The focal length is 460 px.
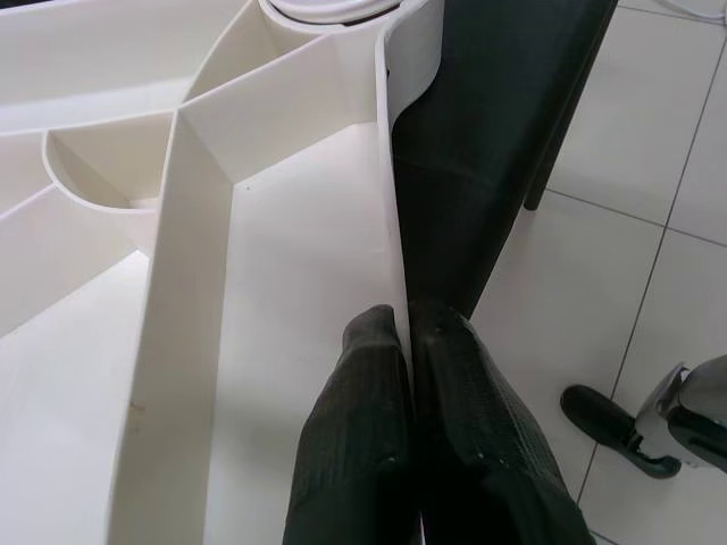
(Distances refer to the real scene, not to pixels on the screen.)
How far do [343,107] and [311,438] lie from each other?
13.2 centimetres

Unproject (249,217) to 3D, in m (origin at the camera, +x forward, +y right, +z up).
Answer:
(0.164, -0.042, 0.020)

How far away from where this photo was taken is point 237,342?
141 millimetres

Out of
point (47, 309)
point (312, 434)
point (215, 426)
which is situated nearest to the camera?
point (312, 434)

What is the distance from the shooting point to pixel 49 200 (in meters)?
0.15

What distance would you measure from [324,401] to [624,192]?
93.2cm

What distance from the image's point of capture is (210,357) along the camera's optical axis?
5.34 inches

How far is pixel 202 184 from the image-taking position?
156mm

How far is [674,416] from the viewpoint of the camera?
56.9cm

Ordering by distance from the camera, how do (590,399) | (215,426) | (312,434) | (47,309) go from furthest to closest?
(590,399), (47,309), (215,426), (312,434)

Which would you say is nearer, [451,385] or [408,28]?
[451,385]

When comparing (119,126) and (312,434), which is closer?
(312,434)

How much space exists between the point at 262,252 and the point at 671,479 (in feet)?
2.36

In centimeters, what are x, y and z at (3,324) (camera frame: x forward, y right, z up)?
(16.7, -13.3, -1.9)

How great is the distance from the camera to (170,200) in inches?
5.42

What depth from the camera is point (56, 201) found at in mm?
154

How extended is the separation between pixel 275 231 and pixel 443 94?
0.08 meters

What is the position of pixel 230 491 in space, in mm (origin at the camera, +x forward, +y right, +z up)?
(118, -36, -56)

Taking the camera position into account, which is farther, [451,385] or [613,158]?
[613,158]

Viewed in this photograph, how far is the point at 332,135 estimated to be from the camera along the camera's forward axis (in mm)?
172

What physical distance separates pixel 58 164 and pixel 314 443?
5.91 inches

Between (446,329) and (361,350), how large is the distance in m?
0.01

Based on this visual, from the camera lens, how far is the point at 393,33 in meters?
0.14
